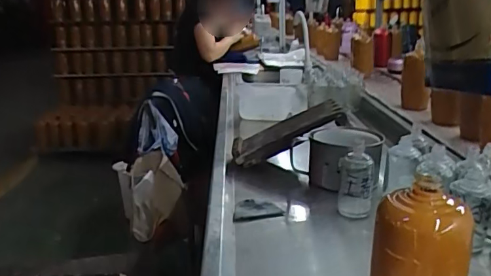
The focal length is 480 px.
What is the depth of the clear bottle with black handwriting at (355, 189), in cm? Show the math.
Edge pixels: (353, 152), (350, 218)
Physical span ≈ 10.9 cm
Span in pixels = √((353 - 350)² + (218 - 152)²) = 66 px
Distance = focal length × physical span / span in pixels = 480 × 10.9 / 66 = 79.3 cm
